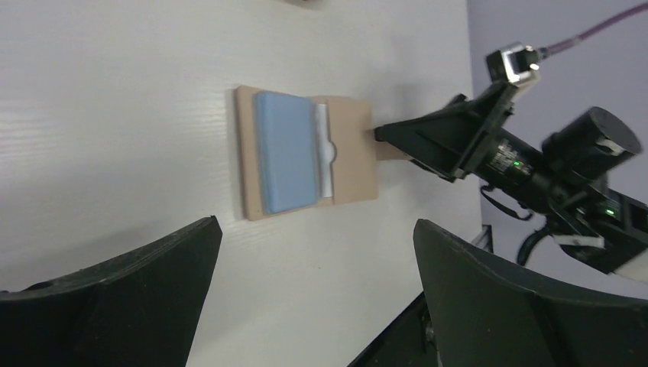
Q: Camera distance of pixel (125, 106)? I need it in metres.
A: 0.197 metres
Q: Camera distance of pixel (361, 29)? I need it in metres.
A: 0.391 metres
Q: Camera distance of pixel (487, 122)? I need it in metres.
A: 0.300 metres
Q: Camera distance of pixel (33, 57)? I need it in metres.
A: 0.165 metres
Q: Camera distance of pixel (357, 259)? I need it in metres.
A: 0.378 metres
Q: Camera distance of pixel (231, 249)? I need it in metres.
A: 0.252 metres
